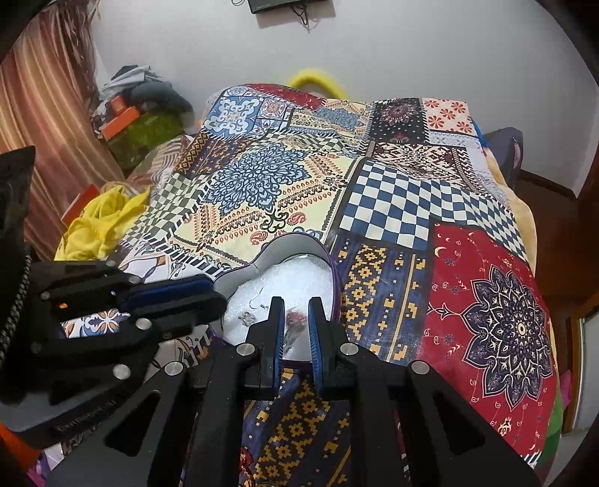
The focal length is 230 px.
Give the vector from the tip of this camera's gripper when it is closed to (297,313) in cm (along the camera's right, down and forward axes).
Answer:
(0.2, 0.7, 1.9)

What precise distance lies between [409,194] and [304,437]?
232 millimetres

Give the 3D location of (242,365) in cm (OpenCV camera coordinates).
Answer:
(-1.7, 4.0, 7.0)

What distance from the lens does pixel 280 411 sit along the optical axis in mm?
124

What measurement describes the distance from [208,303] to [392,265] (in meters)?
0.138

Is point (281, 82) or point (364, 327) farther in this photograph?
point (281, 82)

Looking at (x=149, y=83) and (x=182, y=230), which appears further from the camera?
(x=149, y=83)

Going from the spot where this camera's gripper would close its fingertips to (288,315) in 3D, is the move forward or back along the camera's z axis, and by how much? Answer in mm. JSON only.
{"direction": "forward", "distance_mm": 19}

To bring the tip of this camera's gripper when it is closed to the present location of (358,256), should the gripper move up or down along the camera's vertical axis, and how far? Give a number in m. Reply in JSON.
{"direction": "up", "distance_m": 0.029}

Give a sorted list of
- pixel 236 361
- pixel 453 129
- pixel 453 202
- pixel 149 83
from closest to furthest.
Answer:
pixel 236 361 → pixel 453 202 → pixel 453 129 → pixel 149 83

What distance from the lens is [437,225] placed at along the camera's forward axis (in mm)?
193

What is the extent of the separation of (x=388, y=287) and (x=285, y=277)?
3.06 inches

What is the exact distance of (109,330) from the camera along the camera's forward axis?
0.162 m

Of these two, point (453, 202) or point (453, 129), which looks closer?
point (453, 202)

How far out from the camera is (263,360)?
7.5cm

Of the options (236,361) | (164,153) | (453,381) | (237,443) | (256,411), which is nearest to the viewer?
(237,443)

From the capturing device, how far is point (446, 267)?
6.10 inches

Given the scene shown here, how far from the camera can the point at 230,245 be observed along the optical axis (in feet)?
0.708

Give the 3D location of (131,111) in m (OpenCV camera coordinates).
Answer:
(-1.003, -0.851, 1.000)

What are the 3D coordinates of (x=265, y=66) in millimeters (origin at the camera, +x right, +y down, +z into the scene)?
(-148, -1023, 1011)

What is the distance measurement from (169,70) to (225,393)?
181.7cm

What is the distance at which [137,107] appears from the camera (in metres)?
1.043

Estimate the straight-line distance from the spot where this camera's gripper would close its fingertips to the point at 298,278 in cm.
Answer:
4.0

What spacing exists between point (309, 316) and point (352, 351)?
32 mm

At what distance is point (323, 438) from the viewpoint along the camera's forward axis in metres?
0.104

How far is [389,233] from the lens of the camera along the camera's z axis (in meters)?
0.194

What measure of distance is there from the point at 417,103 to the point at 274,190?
1.630 ft
